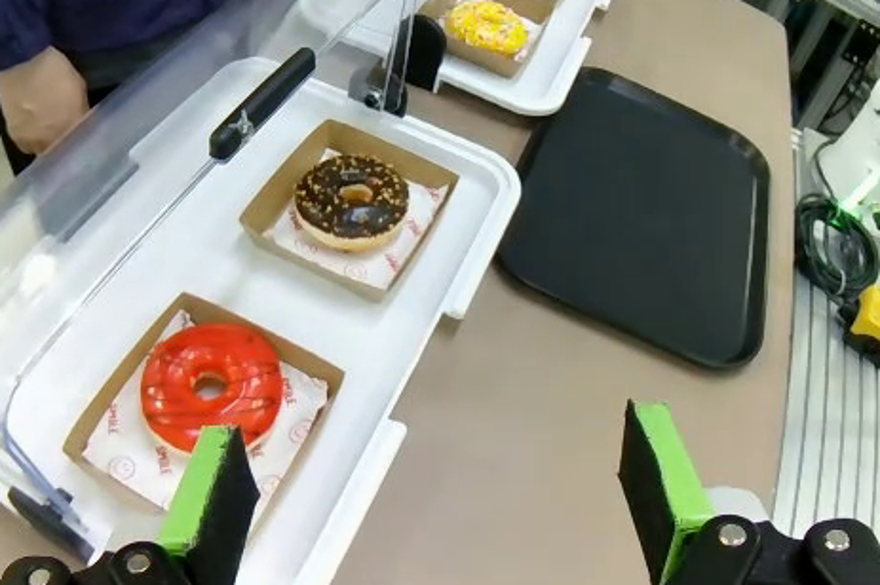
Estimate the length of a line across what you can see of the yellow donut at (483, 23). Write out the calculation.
Physical size ≈ 8.9 cm
Edge pixels: (449, 15), (527, 34)
Size in the image = sqrt((527 - 449)^2 + (34 - 15)^2) = 80 px
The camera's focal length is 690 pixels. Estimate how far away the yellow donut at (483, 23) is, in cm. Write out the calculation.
Depth = focal length * physical size / size in the image = 690 * 8.9 / 80 = 76.8 cm
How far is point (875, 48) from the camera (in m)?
1.794
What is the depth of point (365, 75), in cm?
64.5
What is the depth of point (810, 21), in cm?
184.5
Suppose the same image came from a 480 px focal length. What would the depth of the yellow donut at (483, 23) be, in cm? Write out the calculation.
Depth = focal length * physical size / size in the image = 480 * 8.9 / 80 = 53.4 cm
